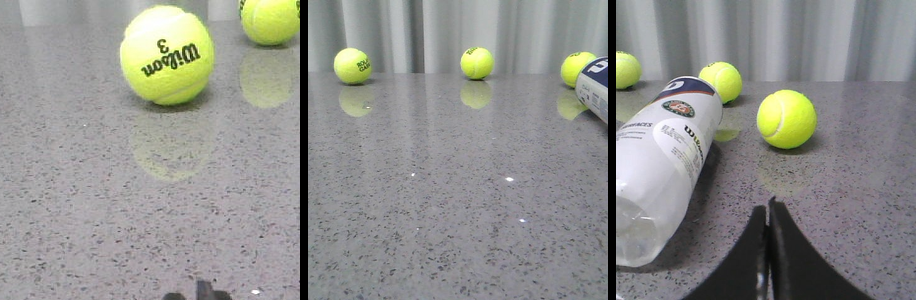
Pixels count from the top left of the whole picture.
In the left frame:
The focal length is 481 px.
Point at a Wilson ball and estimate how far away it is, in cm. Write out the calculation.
Pixel: (166, 54)
Endpoints: (120, 56), (213, 56)
Apparent span = 213 - 120 = 93 px
Real span: about 6.6 cm
Depth = focal length * real span / apparent span = 481 * 6.6 / 93 = 34.1 cm
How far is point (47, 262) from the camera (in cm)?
21.5
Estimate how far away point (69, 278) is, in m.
0.20
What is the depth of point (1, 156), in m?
0.31
